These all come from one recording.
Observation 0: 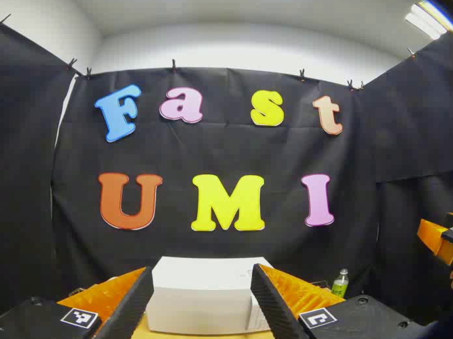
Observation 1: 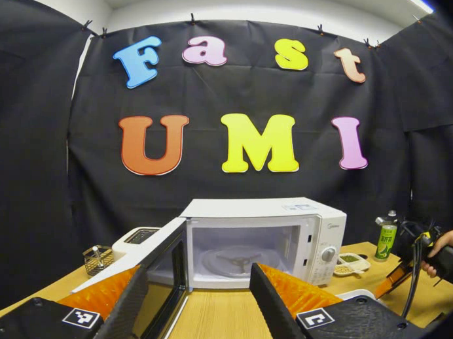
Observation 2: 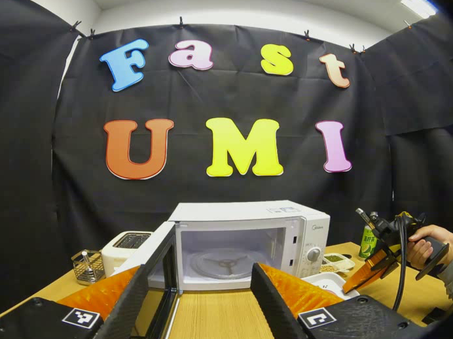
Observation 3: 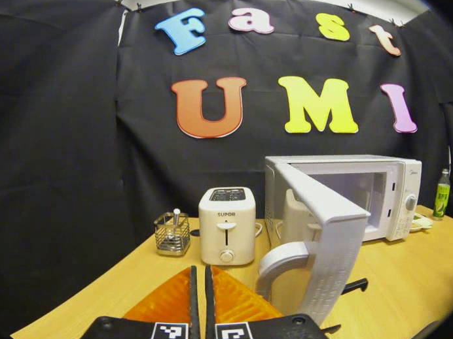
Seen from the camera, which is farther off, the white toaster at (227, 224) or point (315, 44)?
Point (315, 44).
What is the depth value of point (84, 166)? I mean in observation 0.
870 mm.
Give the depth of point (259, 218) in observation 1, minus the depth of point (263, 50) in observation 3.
-368 mm.
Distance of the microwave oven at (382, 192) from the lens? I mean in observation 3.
419 mm.
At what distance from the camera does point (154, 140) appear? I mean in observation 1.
853 mm.
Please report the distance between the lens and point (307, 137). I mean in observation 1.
888 mm.
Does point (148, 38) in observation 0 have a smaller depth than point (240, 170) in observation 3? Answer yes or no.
No.
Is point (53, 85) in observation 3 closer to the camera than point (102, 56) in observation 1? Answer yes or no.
Yes.
